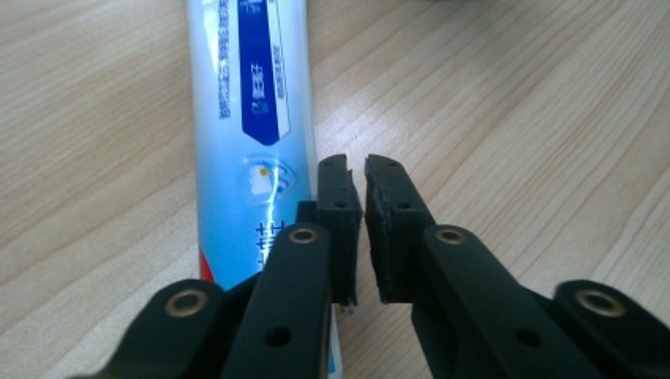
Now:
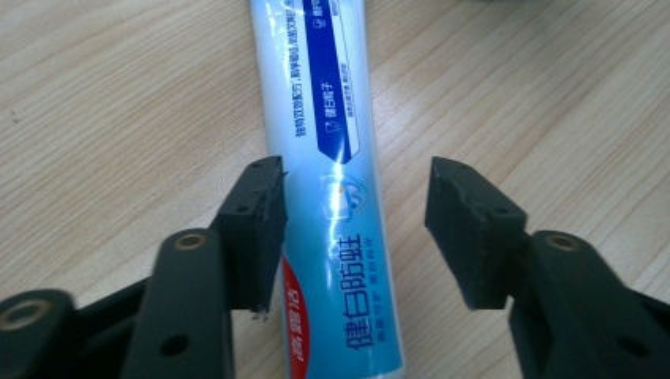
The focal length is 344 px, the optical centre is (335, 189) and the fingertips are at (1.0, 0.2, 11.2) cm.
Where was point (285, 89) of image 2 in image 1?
[211, 71]
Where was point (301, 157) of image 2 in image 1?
[223, 139]
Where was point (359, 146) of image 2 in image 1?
[289, 127]
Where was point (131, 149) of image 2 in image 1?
[45, 142]
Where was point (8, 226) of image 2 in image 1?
out of view
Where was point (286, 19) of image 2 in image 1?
[218, 4]
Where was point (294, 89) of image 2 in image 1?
[221, 71]
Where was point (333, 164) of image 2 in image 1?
[257, 145]
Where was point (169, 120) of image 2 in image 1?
[93, 112]
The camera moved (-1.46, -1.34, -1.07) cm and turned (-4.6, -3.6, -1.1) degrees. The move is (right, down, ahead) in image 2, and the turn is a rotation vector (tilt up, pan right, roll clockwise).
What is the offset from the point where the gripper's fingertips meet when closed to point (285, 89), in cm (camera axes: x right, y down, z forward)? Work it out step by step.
Match in image 1: (211, 71)
Lens distortion: small
With the camera's turn undone = (211, 71) rotated by (4.6, 3.6, 1.1) degrees = (234, 40)
Parallax in x = 234 - 285 = -51 px
Pixels from centre = 234 - 335 = -101 px
Depth = (focal length * move right - pixels from centre * move ahead) / parallax = (344 * (-1.46) - (-101) * (-1.07)) / (-51) = (-502.24 - 108.07) / (-51) = -610.31 / (-51) = 12.0 cm
Right of the camera = (x - centre x) * depth / focal length = (285 - 335) * 12.0 / 344 = -1.7 cm
Down from the camera = (y - centre y) * depth / focal length = (89 - 189) * 12.0 / 344 = -3.5 cm
From the fingertips = (right, down, depth) - fingertips = (-1.7, -3.5, 12.0) - (1.0, 0.2, 11.2) = (-2.7, -3.7, 0.8) cm
Between the fingers? no
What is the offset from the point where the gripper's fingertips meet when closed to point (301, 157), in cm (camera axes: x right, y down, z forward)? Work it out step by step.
Match in image 1: (223, 139)
Lens distortion: small
With the camera's turn undone = (223, 139) rotated by (4.6, 3.6, 1.1) degrees = (246, 110)
Parallax in x = 246 - 301 = -55 px
Pixels from centre = 246 - 335 = -89 px
Depth = (focal length * move right - pixels from centre * move ahead) / parallax = (344 * (-1.46) - (-89) * (-1.07)) / (-55) = (-502.24 - 95.23) / (-55) = -597.47 / (-55) = 10.9 cm
Right of the camera = (x - centre x) * depth / focal length = (301 - 335) * 10.9 / 344 = -1.1 cm
Down from the camera = (y - centre y) * depth / focal length = (157 - 189) * 10.9 / 344 = -1.0 cm
From the fingertips = (right, down, depth) - fingertips = (-1.1, -1.0, 10.9) - (1.0, 0.2, 11.2) = (-2.1, -1.2, -0.3) cm
Between the fingers? maybe
